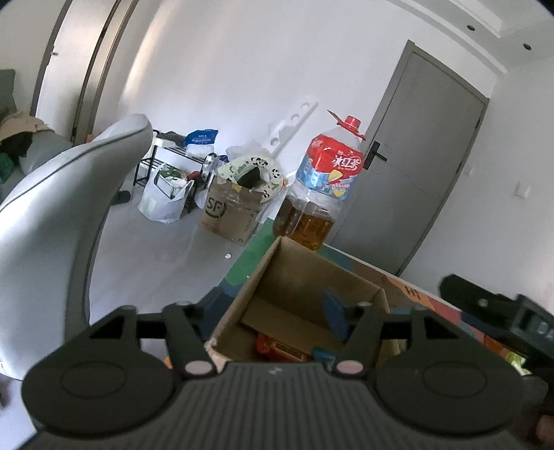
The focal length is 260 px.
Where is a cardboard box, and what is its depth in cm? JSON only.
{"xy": [231, 208], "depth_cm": 179.7}
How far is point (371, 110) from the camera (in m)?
1.684
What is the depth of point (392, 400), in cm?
4.4
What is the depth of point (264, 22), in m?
1.540
